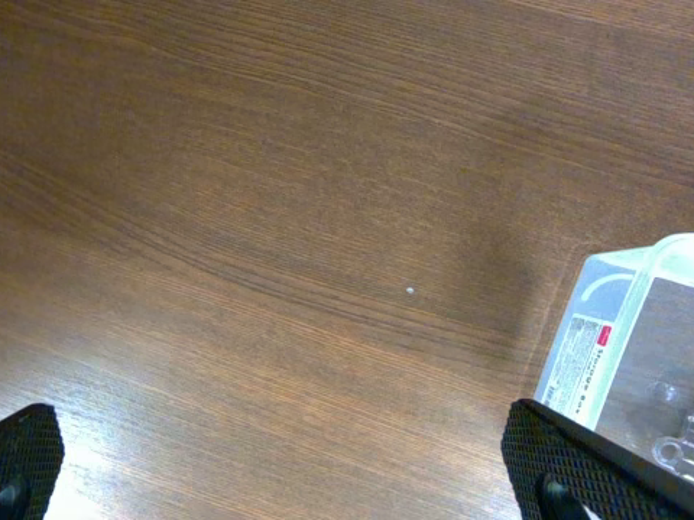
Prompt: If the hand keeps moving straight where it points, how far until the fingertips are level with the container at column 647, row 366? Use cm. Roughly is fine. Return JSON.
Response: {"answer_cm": 20}

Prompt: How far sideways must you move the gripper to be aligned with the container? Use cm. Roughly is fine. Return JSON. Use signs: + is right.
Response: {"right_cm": 26}

